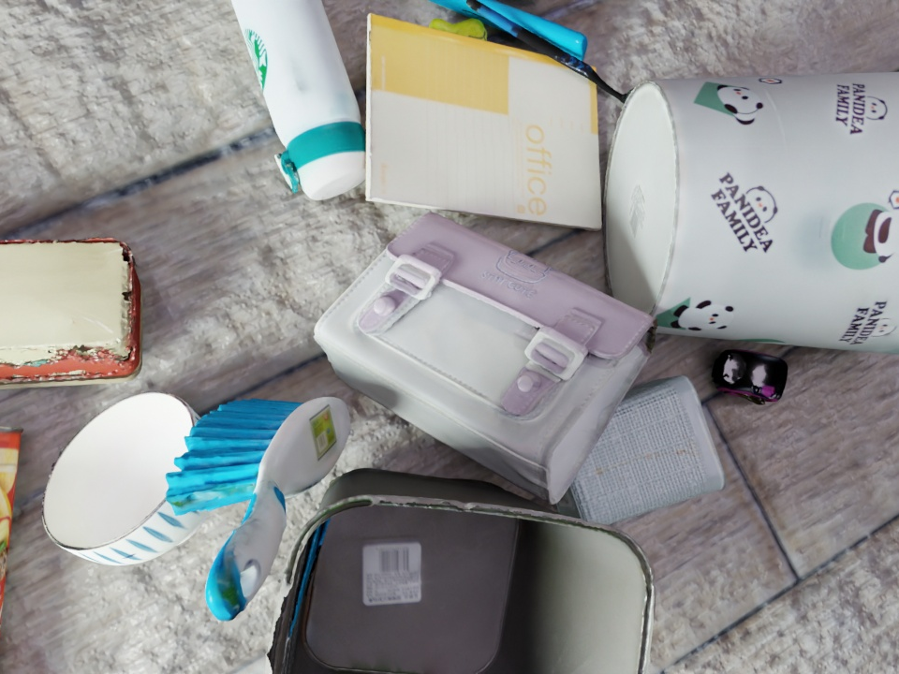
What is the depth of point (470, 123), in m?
0.673
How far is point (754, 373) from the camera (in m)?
0.685
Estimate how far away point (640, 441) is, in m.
0.612
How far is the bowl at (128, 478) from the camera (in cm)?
57.8
